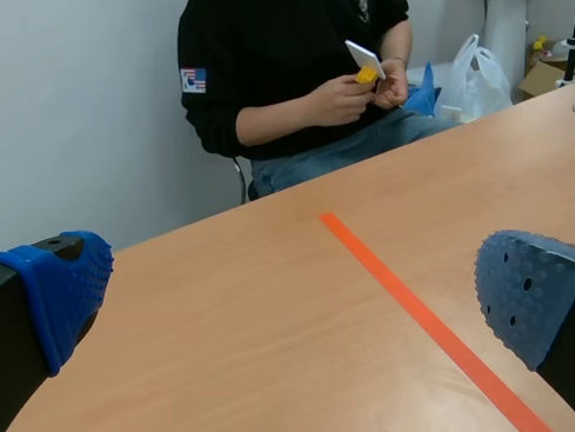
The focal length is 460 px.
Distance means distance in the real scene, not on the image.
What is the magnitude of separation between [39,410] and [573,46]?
1799 millimetres

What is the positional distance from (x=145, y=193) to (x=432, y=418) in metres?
0.842

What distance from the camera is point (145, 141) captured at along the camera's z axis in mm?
1008

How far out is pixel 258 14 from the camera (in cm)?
90.7

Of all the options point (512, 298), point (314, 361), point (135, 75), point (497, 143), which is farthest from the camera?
point (135, 75)

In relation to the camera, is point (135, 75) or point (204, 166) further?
point (204, 166)

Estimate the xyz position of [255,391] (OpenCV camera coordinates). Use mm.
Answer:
(-28, 155, 402)

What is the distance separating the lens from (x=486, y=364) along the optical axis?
38.9 cm

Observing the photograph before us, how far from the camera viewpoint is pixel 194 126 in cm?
103.5

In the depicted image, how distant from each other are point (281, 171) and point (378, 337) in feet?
2.068

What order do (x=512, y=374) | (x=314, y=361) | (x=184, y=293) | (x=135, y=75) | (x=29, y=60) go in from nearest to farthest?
(x=512, y=374) → (x=314, y=361) → (x=184, y=293) → (x=29, y=60) → (x=135, y=75)

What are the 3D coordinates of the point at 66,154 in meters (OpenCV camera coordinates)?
(-0.439, -0.122, 0.893)

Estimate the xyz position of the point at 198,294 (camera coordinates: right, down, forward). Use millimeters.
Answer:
(-102, 90, 521)

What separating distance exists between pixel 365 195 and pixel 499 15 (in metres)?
2.024

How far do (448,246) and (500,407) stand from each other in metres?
0.197

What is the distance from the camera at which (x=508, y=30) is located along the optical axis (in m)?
2.233

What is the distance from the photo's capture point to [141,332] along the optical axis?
0.485 meters

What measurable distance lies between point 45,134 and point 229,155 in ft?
1.249

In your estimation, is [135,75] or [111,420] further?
[135,75]

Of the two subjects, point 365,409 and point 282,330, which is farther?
point 282,330

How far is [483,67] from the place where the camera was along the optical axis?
189.8 centimetres

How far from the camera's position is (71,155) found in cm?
90.1

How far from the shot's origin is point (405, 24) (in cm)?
112.3
